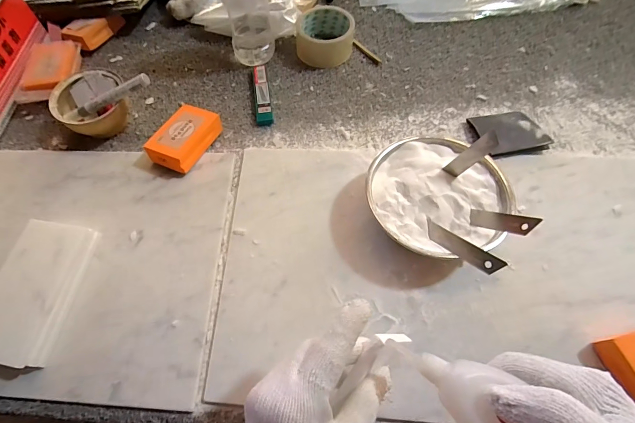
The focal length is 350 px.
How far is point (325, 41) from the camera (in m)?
0.52
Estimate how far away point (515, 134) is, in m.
0.44
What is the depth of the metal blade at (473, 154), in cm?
37.3
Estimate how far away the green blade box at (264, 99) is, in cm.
51.7
